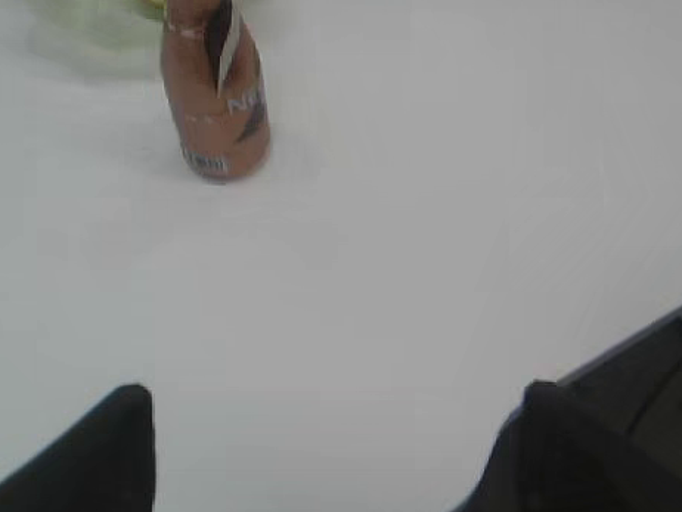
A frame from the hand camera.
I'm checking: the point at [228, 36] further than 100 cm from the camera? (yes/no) No
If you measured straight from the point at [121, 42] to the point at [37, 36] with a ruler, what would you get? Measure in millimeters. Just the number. 71
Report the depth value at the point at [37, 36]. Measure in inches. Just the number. 22.1
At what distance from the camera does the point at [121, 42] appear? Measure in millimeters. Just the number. 550
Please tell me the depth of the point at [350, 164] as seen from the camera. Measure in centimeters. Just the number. 48.4
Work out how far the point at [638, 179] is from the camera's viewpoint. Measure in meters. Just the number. 0.475
